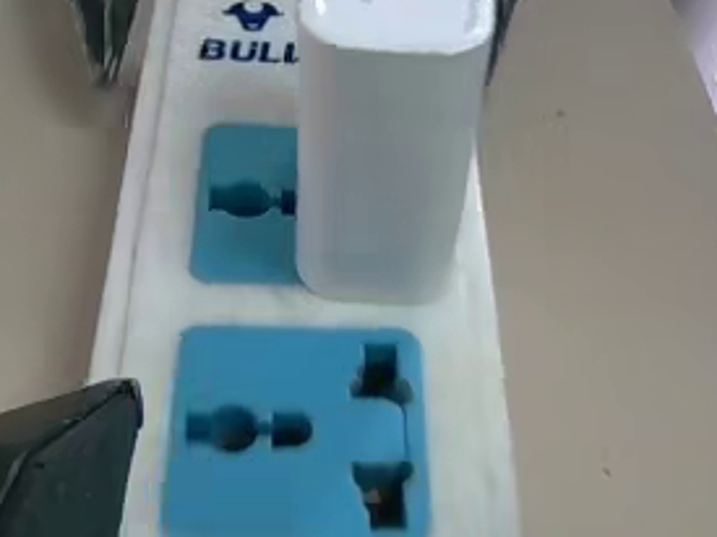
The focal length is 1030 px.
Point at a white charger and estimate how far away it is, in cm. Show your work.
Location: (395, 79)
Endpoints: (298, 84), (483, 84)
Size in the image = 483 - 298 = 185 px
Actual size ≈ 2.3 cm
Distance from the camera = focal length * actual size / size in the image = 1030 * 2.3 / 185 = 12.8 cm
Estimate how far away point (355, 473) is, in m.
0.14
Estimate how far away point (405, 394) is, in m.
0.15
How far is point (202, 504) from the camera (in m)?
0.14
